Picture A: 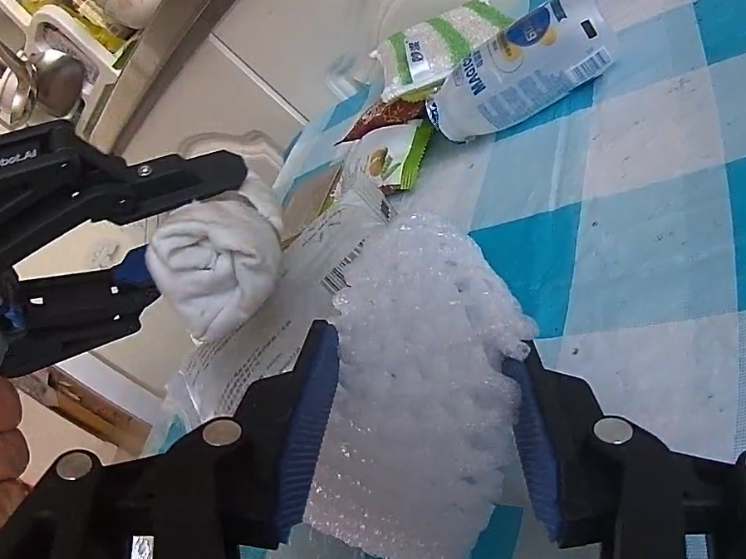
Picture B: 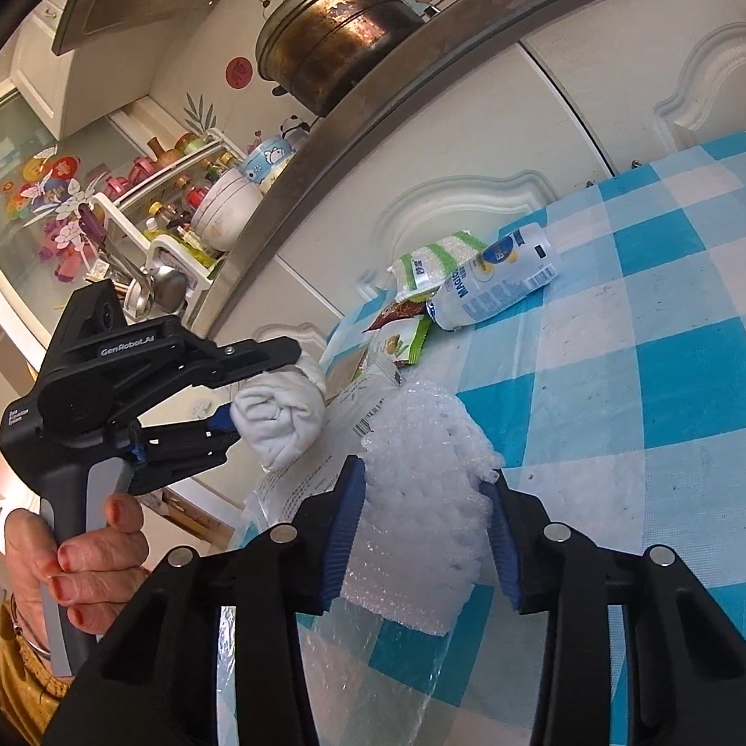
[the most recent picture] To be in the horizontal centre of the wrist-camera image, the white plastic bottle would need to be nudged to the left.
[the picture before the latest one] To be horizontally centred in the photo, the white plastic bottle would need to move left.
